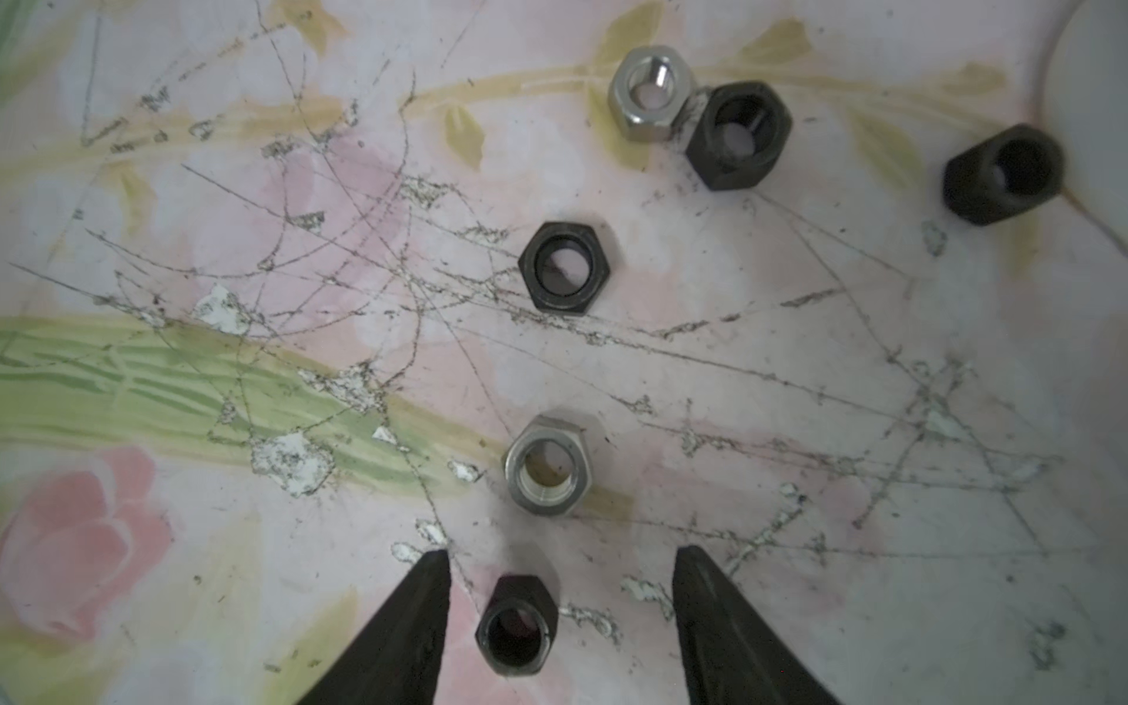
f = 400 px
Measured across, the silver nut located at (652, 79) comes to 2.2 cm.
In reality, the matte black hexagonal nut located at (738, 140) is 2.3 cm wide.
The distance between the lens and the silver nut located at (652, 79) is 11.9 cm.
